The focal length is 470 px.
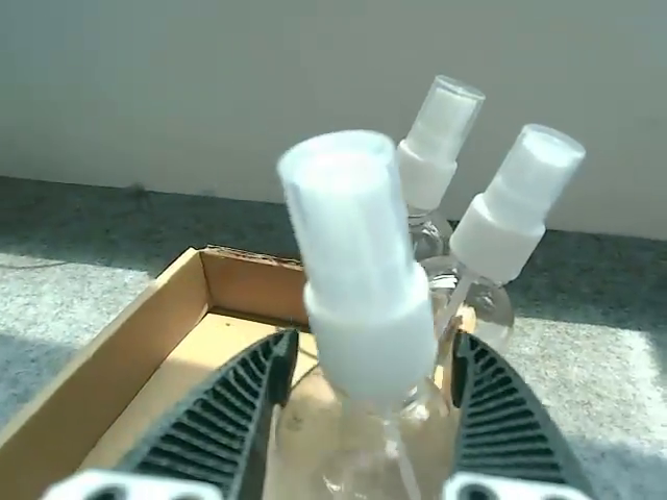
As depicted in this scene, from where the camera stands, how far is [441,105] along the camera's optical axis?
0.152m

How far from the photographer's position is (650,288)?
0.298 meters

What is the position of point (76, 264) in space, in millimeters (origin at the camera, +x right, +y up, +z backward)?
(-178, -9, -314)

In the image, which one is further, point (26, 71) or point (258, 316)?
point (26, 71)

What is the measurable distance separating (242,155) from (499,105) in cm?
19.2

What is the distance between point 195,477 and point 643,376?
0.241 m

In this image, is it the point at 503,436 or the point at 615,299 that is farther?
the point at 615,299

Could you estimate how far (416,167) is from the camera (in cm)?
15.9

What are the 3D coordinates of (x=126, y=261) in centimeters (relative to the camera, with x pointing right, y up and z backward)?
(-14.6, -0.7, -31.5)

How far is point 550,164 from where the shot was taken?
0.113 metres

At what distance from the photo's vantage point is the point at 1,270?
307mm

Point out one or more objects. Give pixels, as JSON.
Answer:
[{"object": "capped bottle", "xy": [360, 282]}]

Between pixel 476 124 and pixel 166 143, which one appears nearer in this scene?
pixel 476 124

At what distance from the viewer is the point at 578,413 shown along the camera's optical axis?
0.221 metres

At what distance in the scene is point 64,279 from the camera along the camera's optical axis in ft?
0.983

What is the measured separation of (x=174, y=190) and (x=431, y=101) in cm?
29.5

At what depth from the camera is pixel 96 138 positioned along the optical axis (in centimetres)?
38.2

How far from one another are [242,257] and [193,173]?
0.520ft
